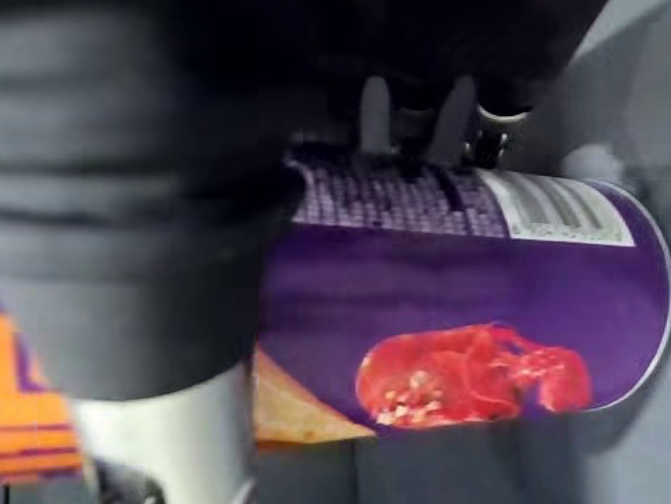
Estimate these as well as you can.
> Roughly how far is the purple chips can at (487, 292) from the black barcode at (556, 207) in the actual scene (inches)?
around 1.3 inches
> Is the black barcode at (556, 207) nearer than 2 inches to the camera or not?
no
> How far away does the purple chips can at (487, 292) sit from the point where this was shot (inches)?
around 3.4 inches
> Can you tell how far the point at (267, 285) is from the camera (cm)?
around 7.1 centimetres
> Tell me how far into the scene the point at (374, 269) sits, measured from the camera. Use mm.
around 77 millimetres
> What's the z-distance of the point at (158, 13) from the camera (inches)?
around 1.6 inches
